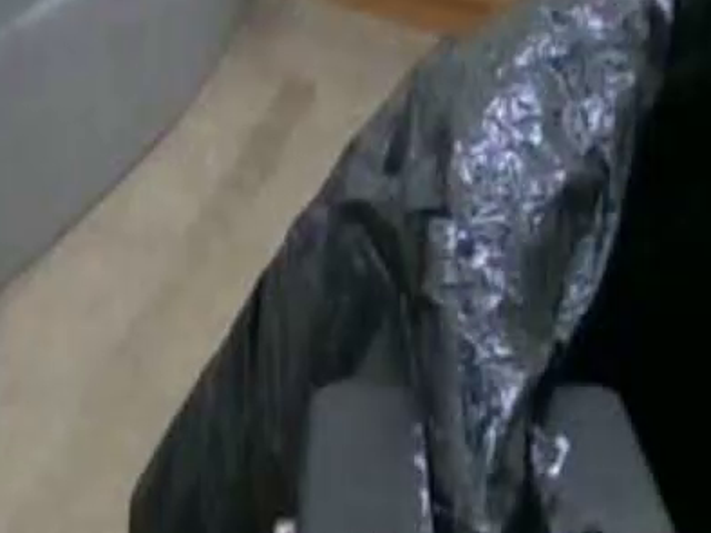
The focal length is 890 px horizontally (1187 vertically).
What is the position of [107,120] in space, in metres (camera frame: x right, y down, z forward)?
(-0.233, -0.103, 0.856)

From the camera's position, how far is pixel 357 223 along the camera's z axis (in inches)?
4.96

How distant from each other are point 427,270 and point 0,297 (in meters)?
0.731

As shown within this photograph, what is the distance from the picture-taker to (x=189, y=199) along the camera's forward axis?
911mm

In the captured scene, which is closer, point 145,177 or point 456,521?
point 456,521

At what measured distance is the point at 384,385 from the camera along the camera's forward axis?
0.113 m

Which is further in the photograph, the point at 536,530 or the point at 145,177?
the point at 145,177

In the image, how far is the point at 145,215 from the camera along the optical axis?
2.889 ft

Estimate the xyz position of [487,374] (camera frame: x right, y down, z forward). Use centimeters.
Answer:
(1.5, 0.9, 10.0)

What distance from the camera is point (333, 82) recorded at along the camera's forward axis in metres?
1.126

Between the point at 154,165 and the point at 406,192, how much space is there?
851mm

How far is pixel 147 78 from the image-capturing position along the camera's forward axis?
2.974 feet

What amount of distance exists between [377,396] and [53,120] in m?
0.734

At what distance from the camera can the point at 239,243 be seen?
0.876m

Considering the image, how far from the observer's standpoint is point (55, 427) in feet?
2.234

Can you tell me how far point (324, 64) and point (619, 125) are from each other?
104.4 centimetres

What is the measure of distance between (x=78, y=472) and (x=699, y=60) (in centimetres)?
57.9

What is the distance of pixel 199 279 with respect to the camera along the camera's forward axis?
831mm

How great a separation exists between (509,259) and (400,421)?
0.065 feet

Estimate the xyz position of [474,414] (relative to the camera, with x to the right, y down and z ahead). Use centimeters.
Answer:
(1.3, 1.2, 9.7)
